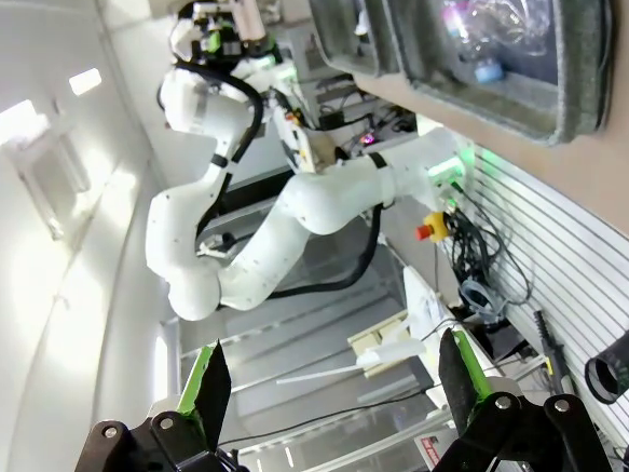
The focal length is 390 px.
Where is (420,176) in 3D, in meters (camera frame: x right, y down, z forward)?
(0.232, -0.131, 0.839)

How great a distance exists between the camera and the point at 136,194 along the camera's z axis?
4340 mm

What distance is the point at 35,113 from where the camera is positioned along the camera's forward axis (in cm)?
244.5

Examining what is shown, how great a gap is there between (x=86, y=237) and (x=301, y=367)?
2.258 m

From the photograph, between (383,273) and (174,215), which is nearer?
(174,215)

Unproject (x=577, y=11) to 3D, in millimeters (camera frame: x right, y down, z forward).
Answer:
(198, -172, 215)

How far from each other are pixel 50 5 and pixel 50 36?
1.813 ft

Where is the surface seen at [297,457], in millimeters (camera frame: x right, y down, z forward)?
(-149, 1840, 2924)

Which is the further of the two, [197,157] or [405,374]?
[197,157]

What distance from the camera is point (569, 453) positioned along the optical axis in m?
0.068

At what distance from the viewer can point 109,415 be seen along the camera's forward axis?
2103 millimetres

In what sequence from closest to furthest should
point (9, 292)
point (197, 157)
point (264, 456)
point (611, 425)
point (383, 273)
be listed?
point (611, 425)
point (9, 292)
point (264, 456)
point (383, 273)
point (197, 157)

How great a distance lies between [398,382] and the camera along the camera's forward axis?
3.439 metres

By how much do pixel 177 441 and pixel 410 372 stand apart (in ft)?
12.236

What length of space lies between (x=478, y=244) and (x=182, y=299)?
2.225ft

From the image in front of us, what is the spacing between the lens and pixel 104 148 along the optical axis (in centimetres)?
375.8

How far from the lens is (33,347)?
1682mm

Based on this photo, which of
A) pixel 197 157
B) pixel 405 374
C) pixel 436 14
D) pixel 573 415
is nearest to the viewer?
pixel 573 415

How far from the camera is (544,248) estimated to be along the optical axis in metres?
0.646

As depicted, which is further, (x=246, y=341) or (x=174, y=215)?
(x=246, y=341)

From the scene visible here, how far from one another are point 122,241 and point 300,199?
324.7 centimetres

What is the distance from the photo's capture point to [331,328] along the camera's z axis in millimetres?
3859

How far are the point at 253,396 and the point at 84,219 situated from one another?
7.204 ft
